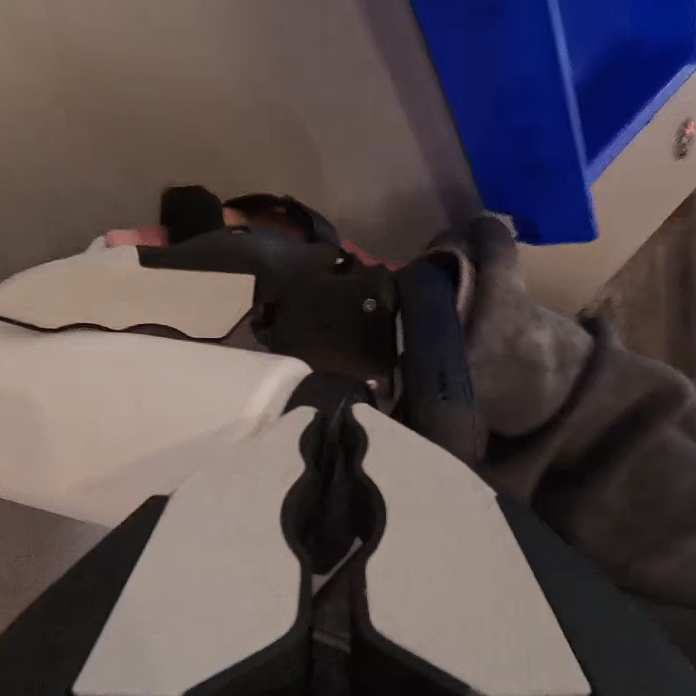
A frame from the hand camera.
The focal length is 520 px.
Which is the more distant of the white bottle at pixel [41, 409] and pixel [229, 457]? Use a full sentence.

Comparing pixel [229, 457] and the white bottle at pixel [41, 409], the more distant object is the white bottle at pixel [41, 409].

depth from camera for pixel [8, 22]
Roughly is fine. Use a full sentence.

By my estimate, pixel [8, 22] is 10 inches from the camera.

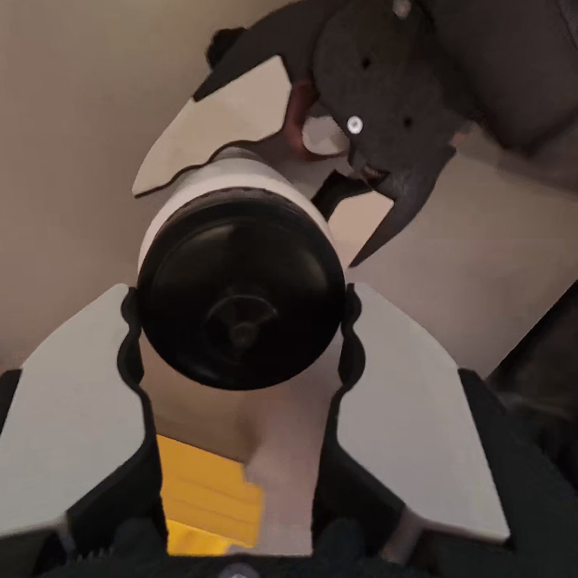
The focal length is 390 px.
Which is the more distant of the black lid at pixel [239, 293] and pixel [48, 128]? Use a full sentence.

Comparing pixel [48, 128] and the black lid at pixel [239, 293], the more distant object is pixel [48, 128].

depth from camera for pixel [341, 498]
Roughly is fine. Use a full sentence.

By my estimate, pixel [341, 498] is 3 inches from the camera.

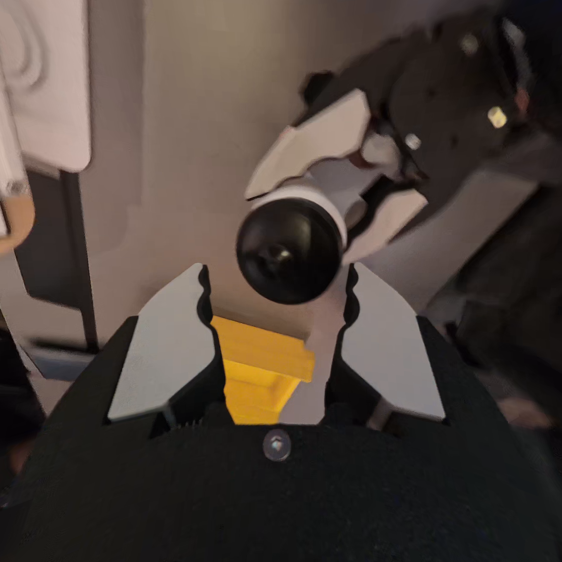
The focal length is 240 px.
Which is the more distant of the bottle at pixel [289, 250] and pixel [395, 446]? Use a full sentence.

Comparing pixel [395, 446] and the bottle at pixel [289, 250], the more distant object is the bottle at pixel [289, 250].

depth from camera for pixel [47, 93]
Roughly is fine. Use a full sentence.

By my estimate, pixel [47, 93] is 11 inches from the camera.

